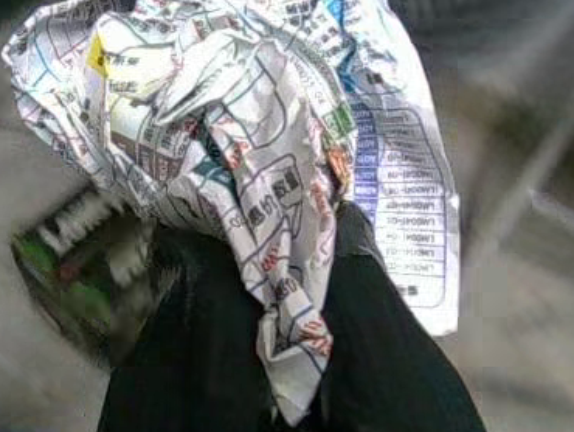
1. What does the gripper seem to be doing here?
It seems to be picking up or moving a piece of litter.
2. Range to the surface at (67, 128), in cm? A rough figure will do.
8 cm.
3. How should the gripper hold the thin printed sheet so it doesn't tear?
Grip gently and avoid sharp tugs.
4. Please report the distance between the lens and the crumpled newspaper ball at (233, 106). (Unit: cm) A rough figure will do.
7 cm.
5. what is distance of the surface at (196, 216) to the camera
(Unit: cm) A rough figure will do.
7 cm.
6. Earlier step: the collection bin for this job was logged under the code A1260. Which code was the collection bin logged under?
The collection bin was logged under the code A1260.
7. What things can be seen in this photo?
Crumpled printed sheet, dark green-and-black packet, black gripper fingers, grey surface.
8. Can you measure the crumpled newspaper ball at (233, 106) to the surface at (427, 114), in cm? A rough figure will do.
5 cm.
